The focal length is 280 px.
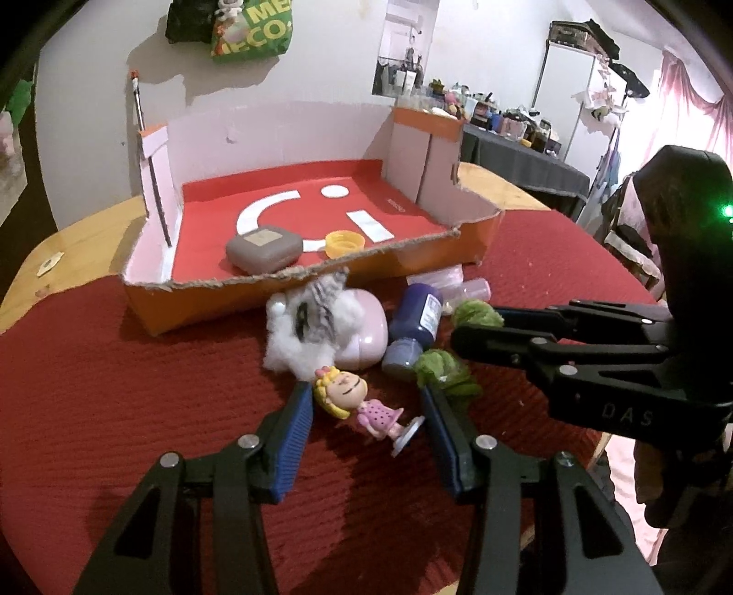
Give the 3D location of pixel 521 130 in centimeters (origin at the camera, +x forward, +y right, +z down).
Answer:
(114.2, 86.5, -104.9)

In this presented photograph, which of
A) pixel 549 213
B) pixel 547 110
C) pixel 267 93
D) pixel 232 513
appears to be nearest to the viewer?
pixel 232 513

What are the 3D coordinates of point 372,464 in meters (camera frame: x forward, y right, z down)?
(0.118, 0.003, 0.068)

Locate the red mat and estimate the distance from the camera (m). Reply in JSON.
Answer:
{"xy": [137, 389], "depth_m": 0.118}

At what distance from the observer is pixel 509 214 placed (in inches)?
14.00

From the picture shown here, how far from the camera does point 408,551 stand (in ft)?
0.30

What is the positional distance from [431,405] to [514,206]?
43.2 centimetres

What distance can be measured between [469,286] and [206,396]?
170mm

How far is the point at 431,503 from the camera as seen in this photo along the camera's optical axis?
107 mm

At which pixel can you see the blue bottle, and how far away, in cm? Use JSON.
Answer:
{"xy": [412, 332], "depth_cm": 14.7}

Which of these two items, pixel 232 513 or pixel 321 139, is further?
pixel 321 139

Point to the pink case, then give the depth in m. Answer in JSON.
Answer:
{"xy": [366, 332], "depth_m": 0.141}

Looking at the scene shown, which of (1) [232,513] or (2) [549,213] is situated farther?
(2) [549,213]

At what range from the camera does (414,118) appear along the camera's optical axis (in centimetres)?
25.9

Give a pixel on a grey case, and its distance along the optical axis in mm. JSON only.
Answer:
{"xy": [265, 249], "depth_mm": 174}

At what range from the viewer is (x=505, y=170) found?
921mm

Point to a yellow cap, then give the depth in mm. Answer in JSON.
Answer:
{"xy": [344, 244], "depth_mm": 210}

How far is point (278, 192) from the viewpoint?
29.1cm

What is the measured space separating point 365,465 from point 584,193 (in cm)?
205.0

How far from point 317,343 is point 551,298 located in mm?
222

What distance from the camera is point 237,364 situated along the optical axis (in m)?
0.14

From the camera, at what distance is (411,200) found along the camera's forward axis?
0.31 meters

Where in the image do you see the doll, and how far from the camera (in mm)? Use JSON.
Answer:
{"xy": [355, 402], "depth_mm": 110}
